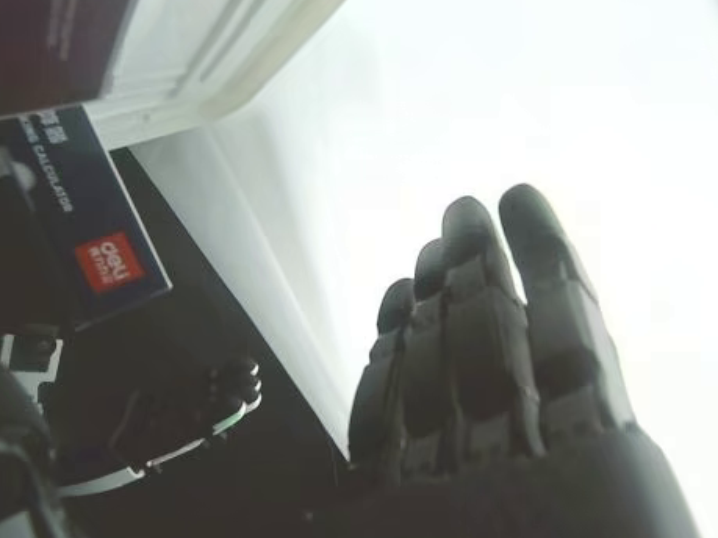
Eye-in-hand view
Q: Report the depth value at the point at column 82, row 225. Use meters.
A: 0.201 meters.
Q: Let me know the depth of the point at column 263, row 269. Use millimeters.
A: 459 millimeters.
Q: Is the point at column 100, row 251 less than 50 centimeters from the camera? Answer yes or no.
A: Yes.
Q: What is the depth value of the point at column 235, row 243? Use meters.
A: 0.460 meters.
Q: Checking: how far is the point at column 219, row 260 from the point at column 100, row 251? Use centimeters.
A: 26.4 centimeters.
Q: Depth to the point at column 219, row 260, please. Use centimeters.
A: 46.6 centimeters.
